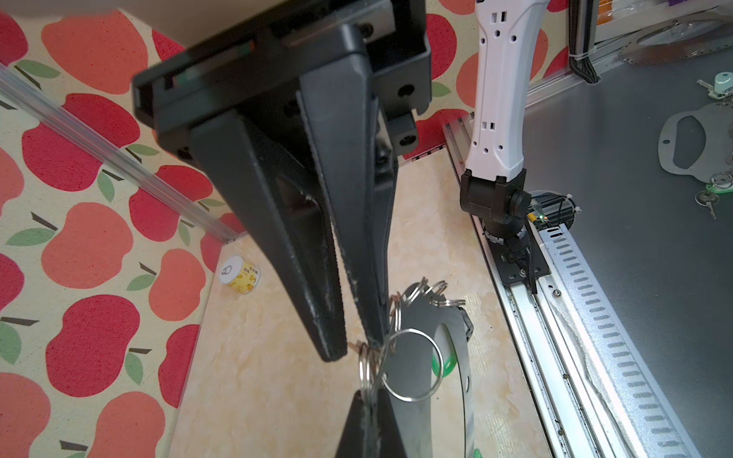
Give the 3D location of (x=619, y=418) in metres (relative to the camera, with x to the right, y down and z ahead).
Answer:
(0.292, 0.205, 0.332)

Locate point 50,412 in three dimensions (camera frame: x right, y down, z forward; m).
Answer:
(-0.549, 0.299, 0.508)

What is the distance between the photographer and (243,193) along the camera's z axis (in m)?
0.091

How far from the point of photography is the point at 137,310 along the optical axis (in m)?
0.679

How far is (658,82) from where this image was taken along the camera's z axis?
52.3 cm

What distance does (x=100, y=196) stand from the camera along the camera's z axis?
687 mm

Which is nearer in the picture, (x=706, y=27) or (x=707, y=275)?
(x=707, y=275)

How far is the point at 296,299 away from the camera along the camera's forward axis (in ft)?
0.304

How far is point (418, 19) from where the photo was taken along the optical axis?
98 millimetres

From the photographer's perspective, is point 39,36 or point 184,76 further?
point 39,36

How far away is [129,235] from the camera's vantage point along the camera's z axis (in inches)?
28.31

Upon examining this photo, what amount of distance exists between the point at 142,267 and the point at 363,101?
84.6 cm

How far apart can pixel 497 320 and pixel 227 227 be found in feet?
2.738

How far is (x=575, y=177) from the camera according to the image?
1.651 ft

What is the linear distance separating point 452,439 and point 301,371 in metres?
0.292

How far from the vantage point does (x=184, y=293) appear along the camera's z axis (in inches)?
31.24

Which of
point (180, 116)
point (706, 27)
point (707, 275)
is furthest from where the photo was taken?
point (706, 27)

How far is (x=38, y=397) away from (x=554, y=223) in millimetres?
917

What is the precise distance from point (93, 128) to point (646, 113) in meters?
1.118

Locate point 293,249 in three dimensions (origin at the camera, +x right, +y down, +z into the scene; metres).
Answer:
(-0.023, 0.006, 0.091)

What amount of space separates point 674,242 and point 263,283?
765mm

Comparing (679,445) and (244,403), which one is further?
(244,403)

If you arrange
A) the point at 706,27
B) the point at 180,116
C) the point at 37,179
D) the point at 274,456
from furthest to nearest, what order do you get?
the point at 37,179 → the point at 706,27 → the point at 274,456 → the point at 180,116
